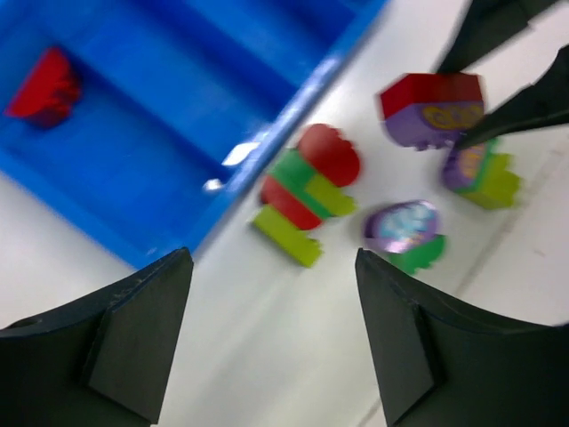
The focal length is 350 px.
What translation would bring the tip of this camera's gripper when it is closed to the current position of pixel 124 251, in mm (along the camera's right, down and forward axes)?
(-96, 5, 70)

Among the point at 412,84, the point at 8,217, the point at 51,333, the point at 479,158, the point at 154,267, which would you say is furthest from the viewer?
the point at 479,158

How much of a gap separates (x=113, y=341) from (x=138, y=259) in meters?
0.145

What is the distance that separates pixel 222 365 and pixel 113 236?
155mm

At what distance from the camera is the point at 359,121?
1.106 ft

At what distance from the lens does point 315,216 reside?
294 mm

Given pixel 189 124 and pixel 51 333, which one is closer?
pixel 51 333

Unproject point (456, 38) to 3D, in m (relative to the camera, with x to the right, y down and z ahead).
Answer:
(0.096, -0.100, 0.197)

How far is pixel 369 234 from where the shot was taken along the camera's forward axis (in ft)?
1.022

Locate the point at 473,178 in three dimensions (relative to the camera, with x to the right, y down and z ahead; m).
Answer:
(0.171, -0.033, 0.319)

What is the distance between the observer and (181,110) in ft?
1.007

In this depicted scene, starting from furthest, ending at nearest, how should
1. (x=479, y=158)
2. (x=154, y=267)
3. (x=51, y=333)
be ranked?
(x=479, y=158)
(x=154, y=267)
(x=51, y=333)

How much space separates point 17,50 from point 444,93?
29.5cm

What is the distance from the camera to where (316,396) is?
314 mm

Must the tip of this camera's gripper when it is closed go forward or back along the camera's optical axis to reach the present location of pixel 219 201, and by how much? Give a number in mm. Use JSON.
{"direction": "forward", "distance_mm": 80}

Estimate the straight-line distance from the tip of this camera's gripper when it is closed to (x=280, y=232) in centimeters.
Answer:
13.9

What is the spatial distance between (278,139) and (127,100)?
0.469 ft

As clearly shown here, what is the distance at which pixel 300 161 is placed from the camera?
11.58 inches

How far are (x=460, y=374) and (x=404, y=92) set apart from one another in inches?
7.51

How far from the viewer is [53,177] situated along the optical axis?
287 millimetres

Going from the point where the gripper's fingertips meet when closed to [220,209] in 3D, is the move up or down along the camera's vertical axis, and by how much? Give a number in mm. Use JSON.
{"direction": "up", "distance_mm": 21}

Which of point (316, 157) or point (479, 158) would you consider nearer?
point (316, 157)

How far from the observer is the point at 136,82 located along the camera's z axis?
0.302 metres

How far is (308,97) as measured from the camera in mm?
244

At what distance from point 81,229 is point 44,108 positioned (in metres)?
0.117

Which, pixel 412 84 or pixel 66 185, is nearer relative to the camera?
pixel 412 84

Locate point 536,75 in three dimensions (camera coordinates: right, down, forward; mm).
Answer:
(268, -149, 372)
